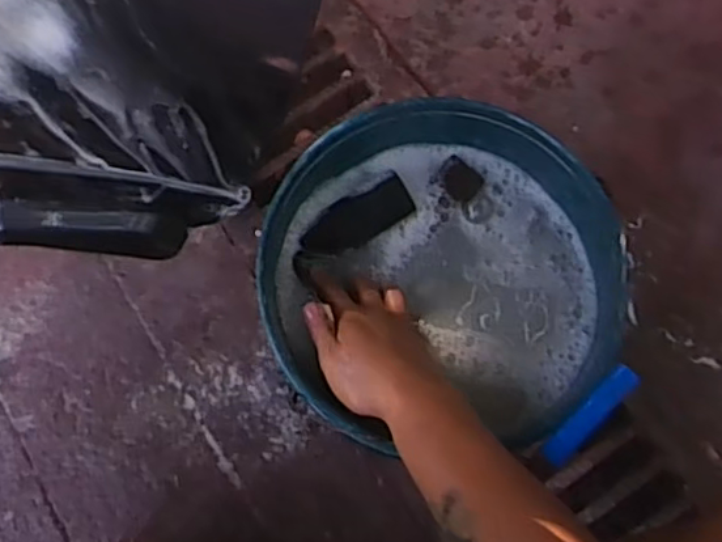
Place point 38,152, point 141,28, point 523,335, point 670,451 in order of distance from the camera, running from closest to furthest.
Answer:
point 141,28
point 38,152
point 523,335
point 670,451

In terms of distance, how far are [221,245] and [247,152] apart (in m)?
0.585

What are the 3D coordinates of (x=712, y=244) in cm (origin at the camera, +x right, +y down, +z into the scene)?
(47.3, -3.6, 106.6)

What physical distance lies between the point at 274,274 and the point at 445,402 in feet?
0.643

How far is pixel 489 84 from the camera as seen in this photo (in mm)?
1064

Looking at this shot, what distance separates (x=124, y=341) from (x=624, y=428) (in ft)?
2.024

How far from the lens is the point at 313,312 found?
2.192ft

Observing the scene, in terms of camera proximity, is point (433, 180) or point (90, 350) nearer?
point (433, 180)

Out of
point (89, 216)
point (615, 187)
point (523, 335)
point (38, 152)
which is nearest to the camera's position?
point (38, 152)

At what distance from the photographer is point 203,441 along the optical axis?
94.6 centimetres

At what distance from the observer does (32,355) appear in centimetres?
99.2

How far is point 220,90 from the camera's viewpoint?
394 millimetres

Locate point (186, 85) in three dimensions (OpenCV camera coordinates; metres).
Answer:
(-0.086, -0.091, 0.383)

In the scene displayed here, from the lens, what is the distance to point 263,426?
949 mm

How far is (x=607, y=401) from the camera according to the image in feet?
1.908

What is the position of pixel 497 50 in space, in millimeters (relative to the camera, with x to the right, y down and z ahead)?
(187, -302, 1079)

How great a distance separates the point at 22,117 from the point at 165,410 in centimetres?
65.1

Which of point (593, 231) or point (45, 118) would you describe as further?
point (593, 231)

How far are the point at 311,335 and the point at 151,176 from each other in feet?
0.850

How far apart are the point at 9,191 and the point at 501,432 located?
44.6 cm

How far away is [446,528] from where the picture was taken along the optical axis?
0.536 metres

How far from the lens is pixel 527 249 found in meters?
0.728
